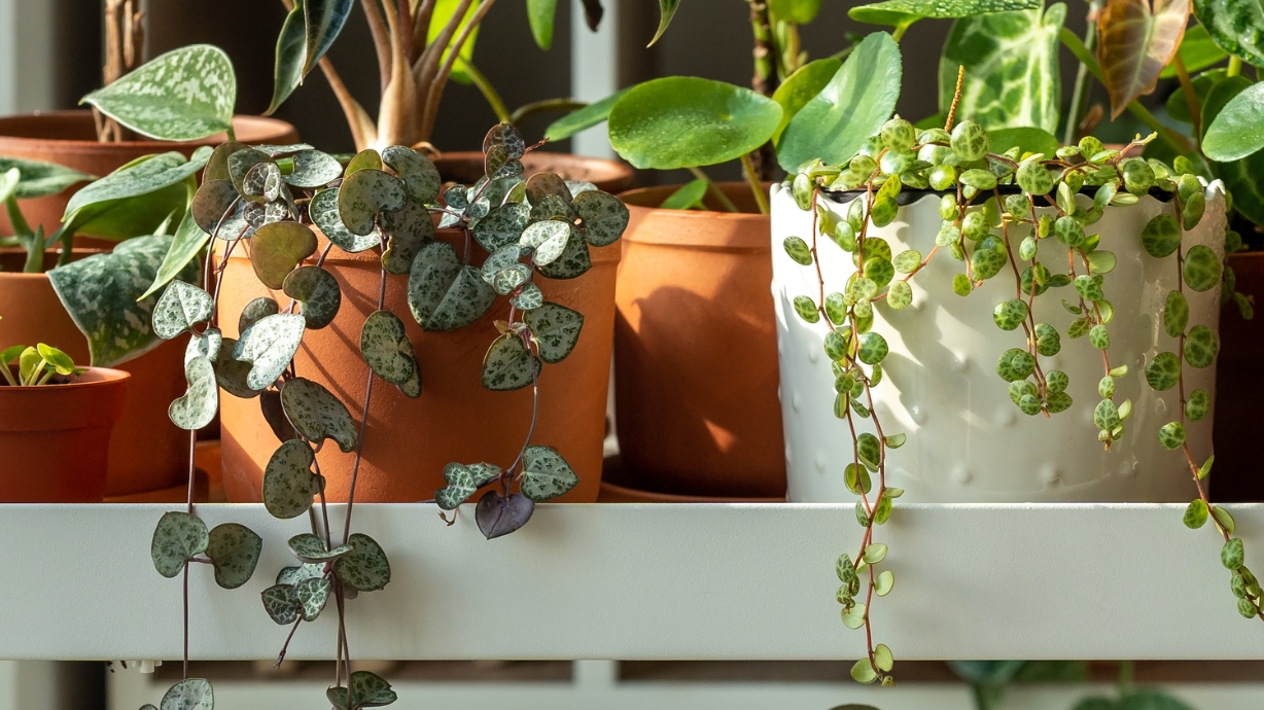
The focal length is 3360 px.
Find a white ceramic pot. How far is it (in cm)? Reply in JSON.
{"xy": [970, 381], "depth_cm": 93.1}
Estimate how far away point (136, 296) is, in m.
0.948
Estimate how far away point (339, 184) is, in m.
0.915
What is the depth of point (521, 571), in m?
0.917
